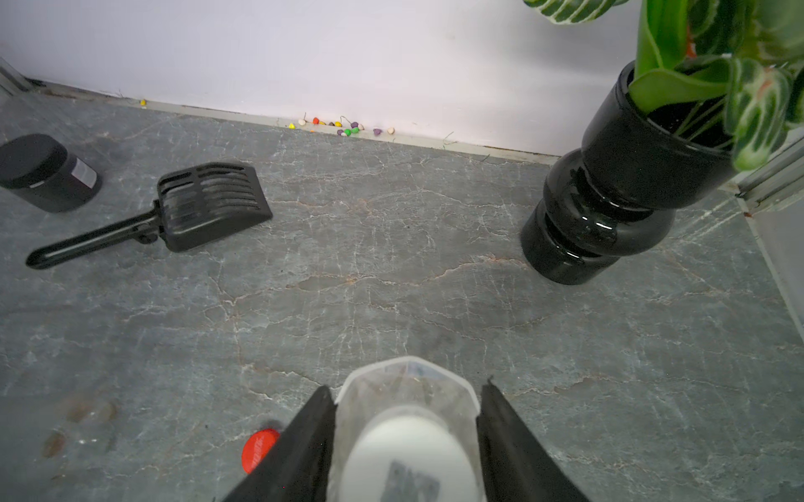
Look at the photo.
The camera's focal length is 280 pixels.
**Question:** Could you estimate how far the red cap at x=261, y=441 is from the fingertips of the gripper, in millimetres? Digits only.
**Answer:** 207

